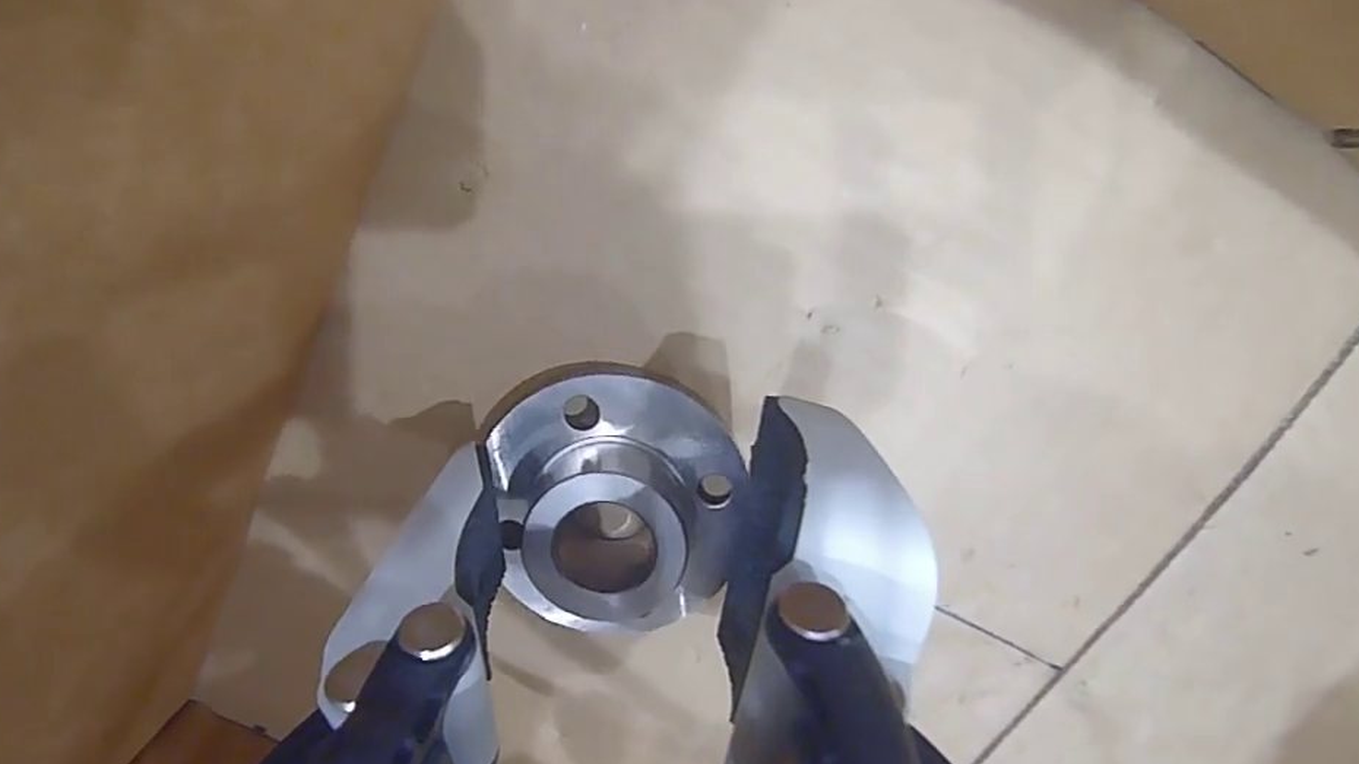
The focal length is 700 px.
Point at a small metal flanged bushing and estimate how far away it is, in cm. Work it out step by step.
Location: (620, 479)
Edge pixels: (601, 367), (640, 629)
Size in pixels = √((640 - 601)² + (629 - 367)²) = 265 px
Real size ≈ 4.3 cm
Depth = focal length × real size / size in pixels = 700 × 4.3 / 265 = 11.4 cm
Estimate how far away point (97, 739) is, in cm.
12.8
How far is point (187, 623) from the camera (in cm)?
14.4
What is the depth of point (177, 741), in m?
0.159
